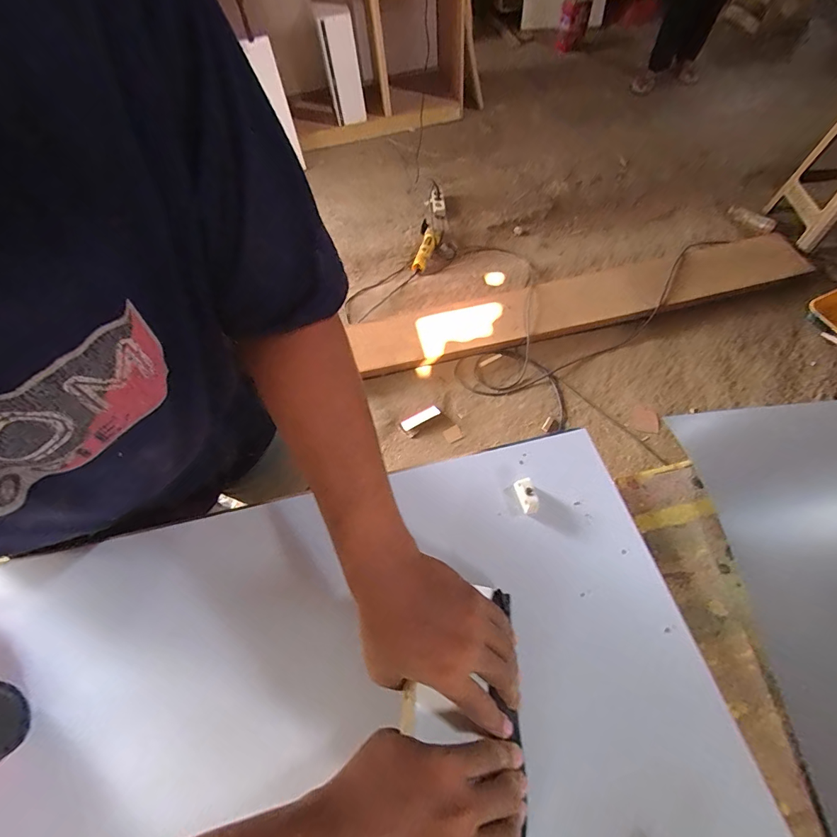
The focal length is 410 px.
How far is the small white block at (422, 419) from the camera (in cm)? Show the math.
Opposite edges: (402, 430), (440, 409)
Actual size ~ 15.9 cm
Size in pixels = sqrt((440 - 402)**2 + (430 - 409)**2) = 43 px
Depth = focal length * actual size / size in pixels = 410 * 15.9 / 43 = 151.6 cm
